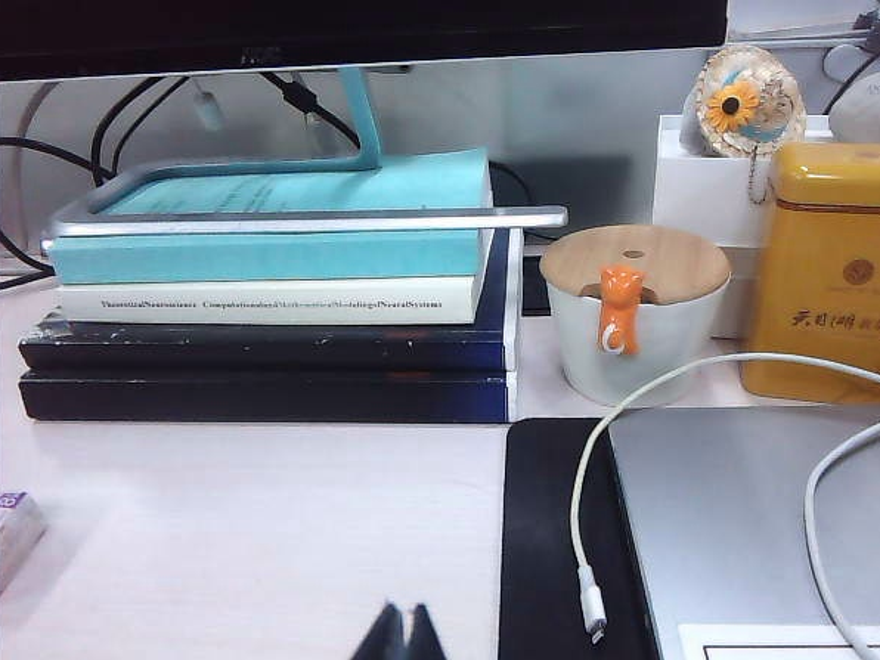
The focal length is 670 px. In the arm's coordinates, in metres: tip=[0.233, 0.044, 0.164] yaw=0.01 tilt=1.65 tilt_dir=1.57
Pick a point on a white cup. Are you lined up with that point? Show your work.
White cup: at (634, 313)
Where the gripper would land if it went straight down: below the image
Error right in the image ≈ 0.081 m
Error up in the image ≈ 0.241 m
Image right, in the arm's axes = (cos(yaw), sin(yaw)) = (cos(0.01), sin(0.01)) = (1.000, 0.010)
Image up, in the arm's axes = (-sin(yaw), cos(yaw)) = (-0.010, 1.000)
Move = error right × image right + error up × image up = 0.081 × (1.000, 0.010) + 0.241 × (-0.010, 1.000) = (0.079, 0.242) m
New position = tip + move = (0.233, 0.044) + (0.079, 0.242) = (0.312, 0.286) m
Length of the move = √(0.079² + 0.242²) = 0.255 m
Lined up (within 0.02 m)? 0.255 ≥ 0.02, so no
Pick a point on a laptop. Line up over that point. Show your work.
Laptop: at (775, 547)
Where the gripper would land if it went straight down: below the image
Error right in the image ≈ 0.119 m
Error up in the image ≈ 0.136 m
Image right, in the arm's axes = (cos(yaw), sin(yaw)) = (cos(0.01), sin(0.01)) = (1.000, 0.010)
Image up, in the arm's axes = (-sin(yaw), cos(yaw)) = (-0.010, 1.000)
Move = error right × image right + error up × image up = 0.119 × (1.000, 0.010) + 0.136 × (-0.010, 1.000) = (0.118, 0.137) m
New position = tip + move = (0.233, 0.044) + (0.118, 0.137) = (0.351, 0.181) m
Length of the move = √(0.118² + 0.137²) = 0.181 m
Already lined up (within 0.02 m)? 0.181 ≥ 0.02, so no
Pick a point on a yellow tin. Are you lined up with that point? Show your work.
Yellow tin: at (852, 266)
Where the gripper would land if it went straight down: below the image
Error right in the image ≈ 0.197 m
Error up in the image ≈ 0.263 m
Image right, in the arm's axes = (cos(yaw), sin(yaw)) = (cos(0.01), sin(0.01)) = (1.000, 0.010)
Image up, in the arm's axes = (-sin(yaw), cos(yaw)) = (-0.010, 1.000)
Move = error right × image right + error up × image up = 0.197 × (1.000, 0.010) + 0.263 × (-0.010, 1.000) = (0.194, 0.265) m
New position = tip + move = (0.233, 0.044) + (0.194, 0.265) = (0.427, 0.309) m
Length of the move = √(0.194² + 0.265²) = 0.328 m
Lined up (within 0.02 m)? 0.328 ≥ 0.02, so no
